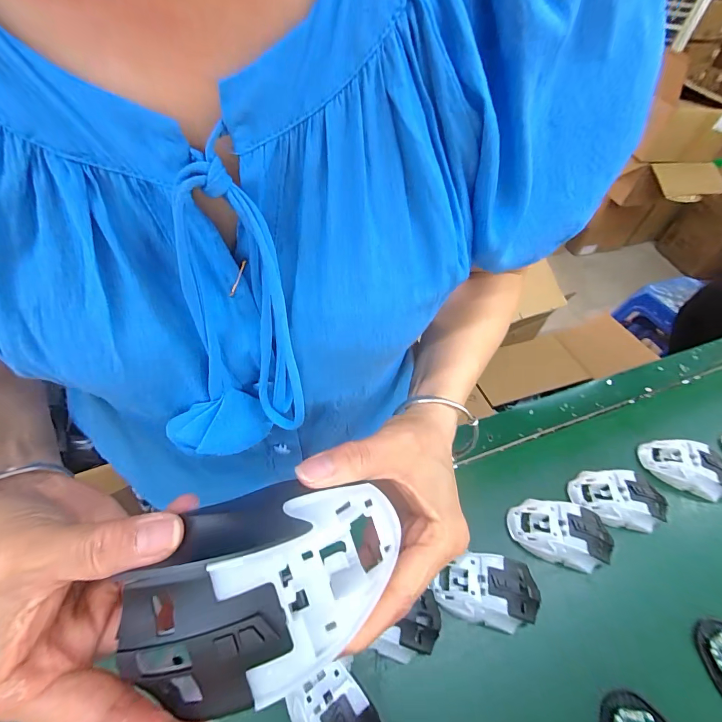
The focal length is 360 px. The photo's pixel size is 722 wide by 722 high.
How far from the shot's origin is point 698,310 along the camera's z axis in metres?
1.112

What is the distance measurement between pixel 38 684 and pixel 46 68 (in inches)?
8.09

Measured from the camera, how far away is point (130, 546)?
0.137 m

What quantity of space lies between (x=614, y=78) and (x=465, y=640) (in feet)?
1.517

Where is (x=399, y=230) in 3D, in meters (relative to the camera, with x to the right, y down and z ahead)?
(0.017, -0.058, 0.158)

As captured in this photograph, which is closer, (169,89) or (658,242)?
(169,89)

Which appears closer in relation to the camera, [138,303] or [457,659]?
[138,303]

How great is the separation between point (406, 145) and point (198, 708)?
0.232 meters

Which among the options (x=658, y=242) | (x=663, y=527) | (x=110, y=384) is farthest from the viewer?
(x=658, y=242)

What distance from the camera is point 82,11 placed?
10.5 centimetres

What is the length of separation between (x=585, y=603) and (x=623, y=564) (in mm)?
71

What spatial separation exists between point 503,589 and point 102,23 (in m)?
0.479

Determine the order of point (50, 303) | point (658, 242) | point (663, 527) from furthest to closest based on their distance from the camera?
1. point (658, 242)
2. point (663, 527)
3. point (50, 303)

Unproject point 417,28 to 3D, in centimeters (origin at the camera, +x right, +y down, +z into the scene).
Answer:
(2.0, -11.6, 12.5)

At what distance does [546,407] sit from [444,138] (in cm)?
50.6

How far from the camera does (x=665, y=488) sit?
0.471 metres

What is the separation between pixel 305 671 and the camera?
13.3 cm

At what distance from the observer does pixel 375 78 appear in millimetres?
130

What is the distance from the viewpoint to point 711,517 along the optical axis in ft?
1.520

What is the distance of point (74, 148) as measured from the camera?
4.71 inches

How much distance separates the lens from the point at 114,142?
0.397 ft

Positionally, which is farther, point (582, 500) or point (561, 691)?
point (582, 500)

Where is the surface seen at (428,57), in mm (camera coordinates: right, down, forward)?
(24, -110, 129)
